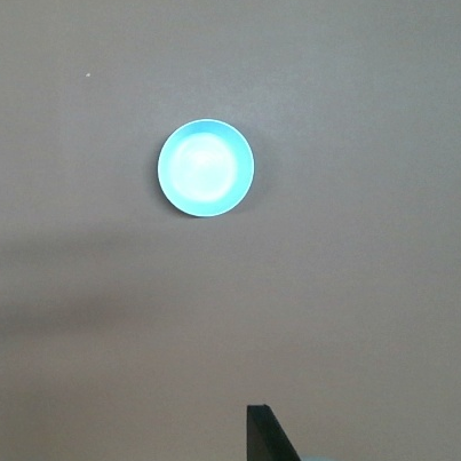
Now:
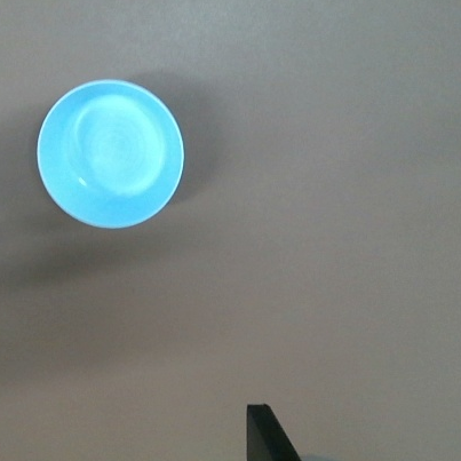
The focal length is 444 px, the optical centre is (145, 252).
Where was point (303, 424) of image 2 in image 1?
[306, 410]
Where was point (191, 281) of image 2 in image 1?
[238, 273]
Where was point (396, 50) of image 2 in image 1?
[390, 135]
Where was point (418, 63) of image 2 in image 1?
[403, 145]
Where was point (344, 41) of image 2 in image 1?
[359, 125]
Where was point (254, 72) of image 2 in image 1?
[300, 134]
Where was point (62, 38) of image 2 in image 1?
[183, 94]
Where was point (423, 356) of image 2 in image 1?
[402, 361]
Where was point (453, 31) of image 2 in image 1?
[425, 130]
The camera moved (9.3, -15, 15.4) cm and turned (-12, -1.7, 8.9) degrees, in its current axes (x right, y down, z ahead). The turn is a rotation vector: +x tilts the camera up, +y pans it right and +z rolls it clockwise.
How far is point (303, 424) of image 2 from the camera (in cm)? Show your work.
Same point in image 1: (306, 410)
Lens distortion: small
Without the rotation = (306, 410) rotated by (12, 1.7, -8.9) degrees = (328, 286)
Disparity in y = 286 - 424 = -138 px
Pixels from centre = 286 - 252 = 34 px
Depth = (focal length · move down - pixels from centre · move ahead) / disparity = (444 · (-15) - 34 · 15.4) / (-138) = (-6660 - 523.6) / (-138) = -7183.6 / (-138) = 52.1 cm
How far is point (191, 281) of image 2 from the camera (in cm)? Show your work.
Same point in image 1: (238, 273)
Lens distortion: small
Without the rotation = (238, 273) rotated by (12, 1.7, -8.9) degrees = (248, 163)
Disparity in y = 163 - 281 = -118 px
Pixels from centre = 163 - 252 = -89 px
Depth = (focal length · move down - pixels from centre · move ahead) / disparity = (444 · (-15) - (-89) · 15.4) / (-118) = (-6660 - (-1370.6)) / (-118) = -5289.4 / (-118) = 44.8 cm
